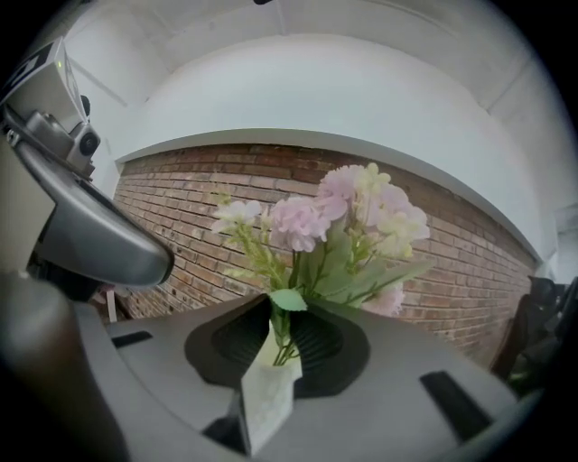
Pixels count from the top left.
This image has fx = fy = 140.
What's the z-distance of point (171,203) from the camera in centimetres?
about 65.5 cm

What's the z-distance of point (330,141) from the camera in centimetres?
about 43.9 cm

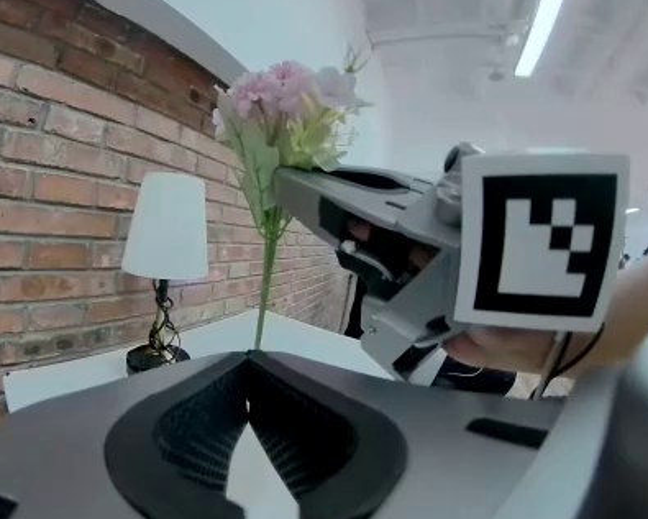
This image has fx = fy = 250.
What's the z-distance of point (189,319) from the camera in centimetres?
about 59.8 cm

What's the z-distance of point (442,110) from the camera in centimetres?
about 316.3 cm

